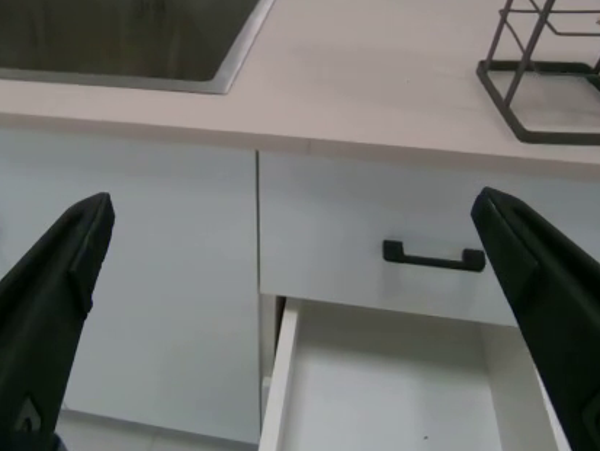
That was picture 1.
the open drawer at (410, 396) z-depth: 66.8 cm
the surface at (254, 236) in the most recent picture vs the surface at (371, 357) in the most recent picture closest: the surface at (254, 236) in the most recent picture
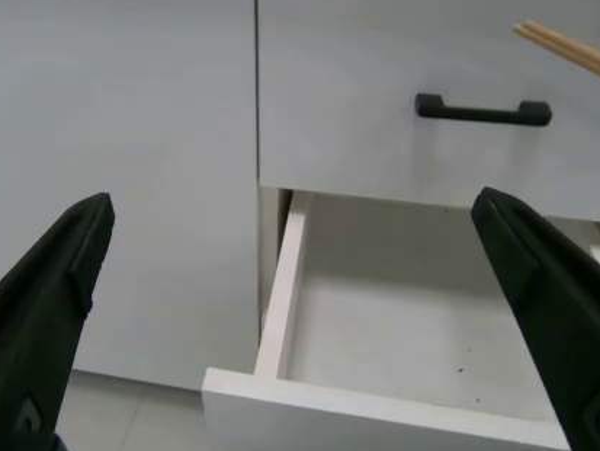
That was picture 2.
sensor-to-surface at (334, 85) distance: 39.7 cm
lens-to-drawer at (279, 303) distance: 41.2 cm
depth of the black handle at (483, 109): 38.2 cm
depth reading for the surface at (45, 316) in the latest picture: 8.5 cm
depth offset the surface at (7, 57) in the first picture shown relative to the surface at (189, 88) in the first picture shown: 36.9 cm
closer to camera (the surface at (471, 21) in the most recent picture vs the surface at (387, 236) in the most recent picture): the surface at (471, 21) in the most recent picture
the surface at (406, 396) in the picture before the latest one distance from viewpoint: 66.7 cm
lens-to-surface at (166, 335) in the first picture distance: 64.7 cm
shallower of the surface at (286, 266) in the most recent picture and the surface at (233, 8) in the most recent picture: the surface at (233, 8) in the most recent picture
